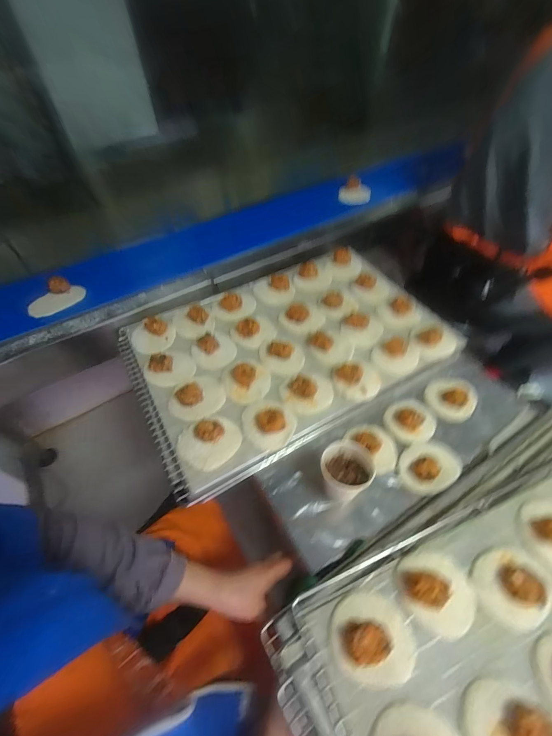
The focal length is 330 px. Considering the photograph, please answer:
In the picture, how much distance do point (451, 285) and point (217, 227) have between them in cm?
69.1

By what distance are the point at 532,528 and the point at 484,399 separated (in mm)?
256

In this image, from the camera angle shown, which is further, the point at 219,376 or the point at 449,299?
the point at 449,299

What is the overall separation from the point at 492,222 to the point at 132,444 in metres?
1.439

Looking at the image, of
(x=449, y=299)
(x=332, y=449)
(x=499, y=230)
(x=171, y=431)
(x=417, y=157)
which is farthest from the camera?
(x=417, y=157)

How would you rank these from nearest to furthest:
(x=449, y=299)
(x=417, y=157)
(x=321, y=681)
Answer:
(x=321, y=681) < (x=449, y=299) < (x=417, y=157)

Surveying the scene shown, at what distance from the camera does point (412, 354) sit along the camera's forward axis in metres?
0.632

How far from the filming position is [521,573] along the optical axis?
1.310 feet

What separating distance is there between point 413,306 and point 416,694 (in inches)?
24.40

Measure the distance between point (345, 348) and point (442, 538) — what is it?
34.5 cm

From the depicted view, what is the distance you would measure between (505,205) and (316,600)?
86.2 cm

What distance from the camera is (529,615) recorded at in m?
0.386

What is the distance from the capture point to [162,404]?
23.26 inches

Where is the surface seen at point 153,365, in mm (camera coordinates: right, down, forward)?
(-229, -5, 616)

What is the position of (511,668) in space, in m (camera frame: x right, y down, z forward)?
(0.261, 0.333, 0.366)

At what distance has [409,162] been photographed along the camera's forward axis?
4.112ft

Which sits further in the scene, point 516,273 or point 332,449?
point 516,273

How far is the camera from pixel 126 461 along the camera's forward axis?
135.4cm

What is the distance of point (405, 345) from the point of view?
63.6 centimetres

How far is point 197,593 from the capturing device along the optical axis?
1.425ft

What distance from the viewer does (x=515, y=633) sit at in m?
0.384

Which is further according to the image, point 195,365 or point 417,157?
point 417,157

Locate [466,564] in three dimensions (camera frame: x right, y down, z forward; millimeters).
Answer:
(248, 255, 427)
